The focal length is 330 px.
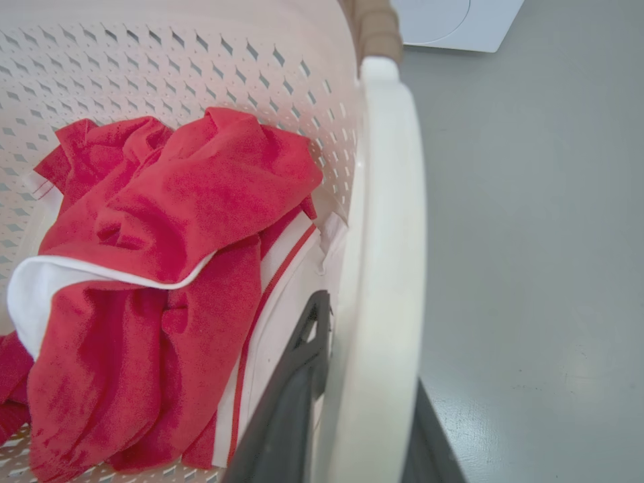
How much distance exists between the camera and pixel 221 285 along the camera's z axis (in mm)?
145

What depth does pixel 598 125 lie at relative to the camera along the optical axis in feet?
0.629

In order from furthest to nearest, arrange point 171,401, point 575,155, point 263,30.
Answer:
point 575,155, point 171,401, point 263,30

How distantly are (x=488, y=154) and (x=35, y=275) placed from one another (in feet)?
0.782

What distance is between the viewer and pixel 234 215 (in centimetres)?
14.0

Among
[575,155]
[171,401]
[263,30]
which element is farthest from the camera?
[575,155]

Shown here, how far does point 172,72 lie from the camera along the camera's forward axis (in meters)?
0.149

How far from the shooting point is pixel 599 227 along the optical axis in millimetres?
182

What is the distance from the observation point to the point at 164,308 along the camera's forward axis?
0.148m

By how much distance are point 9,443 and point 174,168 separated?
0.508ft

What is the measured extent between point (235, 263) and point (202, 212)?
0.026 m

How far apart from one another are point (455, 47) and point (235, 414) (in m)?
0.241

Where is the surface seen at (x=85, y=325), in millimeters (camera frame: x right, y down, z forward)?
(-92, 33, 132)

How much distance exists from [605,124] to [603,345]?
13.2 centimetres

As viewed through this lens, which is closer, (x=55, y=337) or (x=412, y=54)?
(x=55, y=337)

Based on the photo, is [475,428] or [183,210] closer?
[183,210]

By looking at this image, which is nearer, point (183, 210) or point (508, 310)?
point (183, 210)

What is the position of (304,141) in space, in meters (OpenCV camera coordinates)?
(-0.008, -0.046, 0.153)

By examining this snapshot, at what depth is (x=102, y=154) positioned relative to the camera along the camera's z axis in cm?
21.1

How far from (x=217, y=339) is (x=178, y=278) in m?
0.033

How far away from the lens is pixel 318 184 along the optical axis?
154 mm

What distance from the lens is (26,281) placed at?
0.133 meters

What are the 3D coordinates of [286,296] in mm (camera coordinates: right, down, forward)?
(-17, 26, 159)
